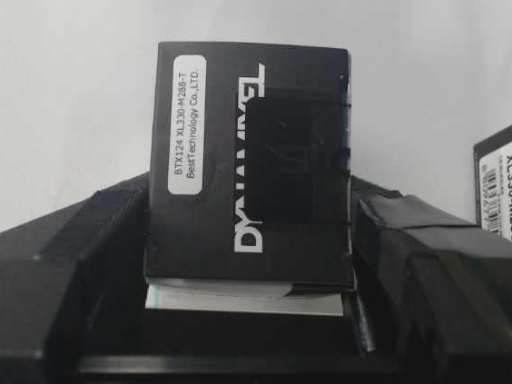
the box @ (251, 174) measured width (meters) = 0.043
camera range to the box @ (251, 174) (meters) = 0.128
